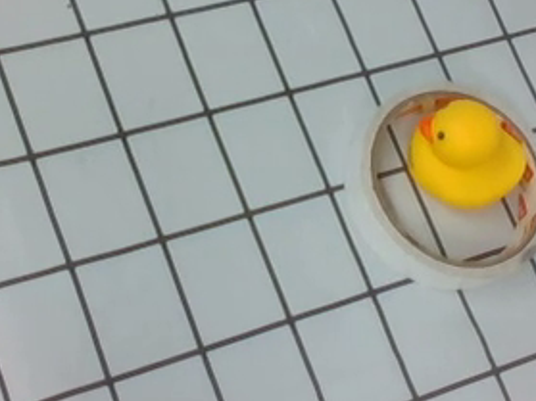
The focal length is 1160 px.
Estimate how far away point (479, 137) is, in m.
0.48
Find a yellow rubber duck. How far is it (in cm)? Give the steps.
Position in the image: (467, 158)
Edge pixels: (426, 117), (504, 196)
Span in the image = sqrt((504 - 426)**2 + (196 - 117)**2) = 111 px
True span ~ 4.8 cm
Distance = focal length * true span / span in the image = 1160 * 4.8 / 111 = 50.2 cm
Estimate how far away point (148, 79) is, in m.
0.49
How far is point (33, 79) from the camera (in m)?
0.47
